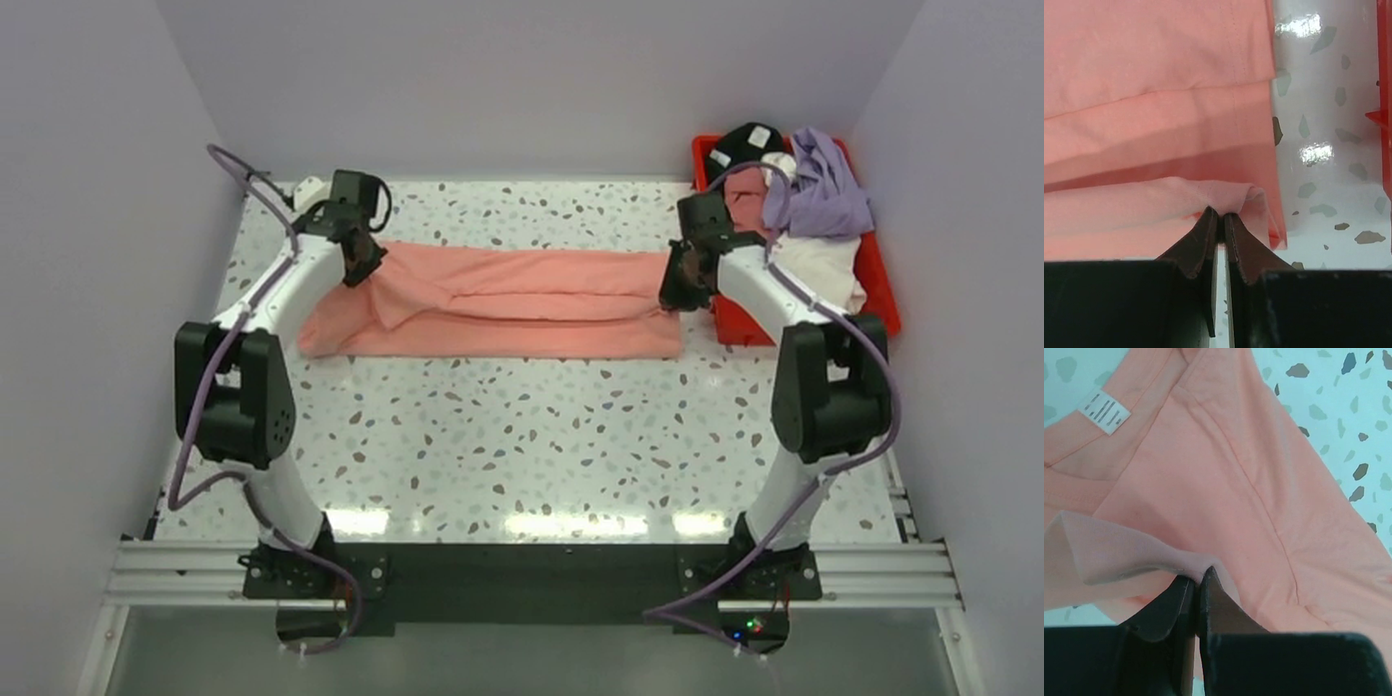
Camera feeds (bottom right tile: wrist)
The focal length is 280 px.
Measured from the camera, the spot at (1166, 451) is 24 centimeters away.
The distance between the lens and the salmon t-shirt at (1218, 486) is 26 centimeters.
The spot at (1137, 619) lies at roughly 8 centimeters from the camera.
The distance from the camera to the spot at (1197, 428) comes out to 25 centimeters.
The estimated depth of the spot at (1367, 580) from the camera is 30 centimeters.
